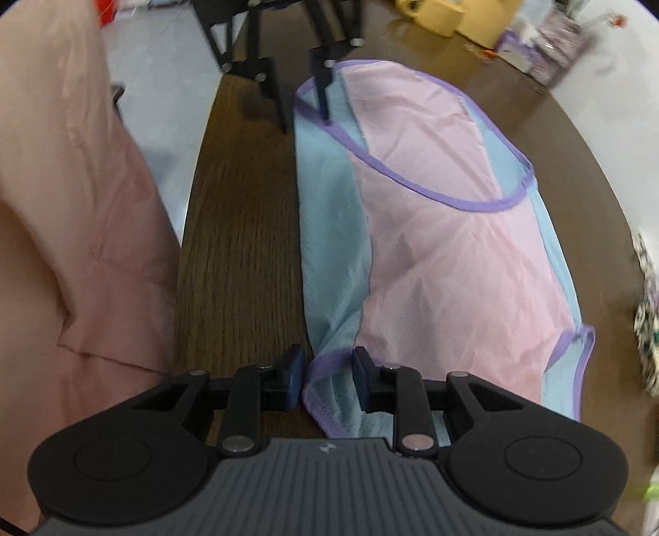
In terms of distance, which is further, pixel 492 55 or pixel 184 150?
pixel 184 150

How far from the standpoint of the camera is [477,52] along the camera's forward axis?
1.620 feet

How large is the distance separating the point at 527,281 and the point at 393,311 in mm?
153

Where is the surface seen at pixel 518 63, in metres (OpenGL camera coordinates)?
(0.487, 0.563, -0.539)

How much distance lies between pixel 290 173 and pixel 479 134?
26.2cm

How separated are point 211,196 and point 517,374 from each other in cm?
27.5

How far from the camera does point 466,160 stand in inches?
11.56

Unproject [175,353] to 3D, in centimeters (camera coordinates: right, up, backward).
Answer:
(-9.2, -4.3, -16.2)

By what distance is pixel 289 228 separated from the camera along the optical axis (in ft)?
0.691

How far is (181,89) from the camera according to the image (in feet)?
3.524

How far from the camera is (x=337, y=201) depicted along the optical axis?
226 mm

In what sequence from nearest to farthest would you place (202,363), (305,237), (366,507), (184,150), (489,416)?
(366,507), (489,416), (202,363), (305,237), (184,150)

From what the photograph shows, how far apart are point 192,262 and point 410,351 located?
0.504 ft

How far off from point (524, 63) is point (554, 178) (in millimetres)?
473

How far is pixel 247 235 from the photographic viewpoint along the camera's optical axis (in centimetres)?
20.1

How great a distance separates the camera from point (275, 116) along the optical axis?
0.247 meters

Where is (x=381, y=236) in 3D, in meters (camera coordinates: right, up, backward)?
(0.037, 0.033, -0.225)

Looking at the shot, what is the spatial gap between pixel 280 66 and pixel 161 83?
1.271 meters

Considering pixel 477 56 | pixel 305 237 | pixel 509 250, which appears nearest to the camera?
pixel 305 237

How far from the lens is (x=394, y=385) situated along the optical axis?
93mm

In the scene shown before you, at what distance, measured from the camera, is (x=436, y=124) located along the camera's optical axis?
0.999ft

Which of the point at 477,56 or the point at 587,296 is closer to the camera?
the point at 587,296

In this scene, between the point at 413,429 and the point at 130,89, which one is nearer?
the point at 413,429
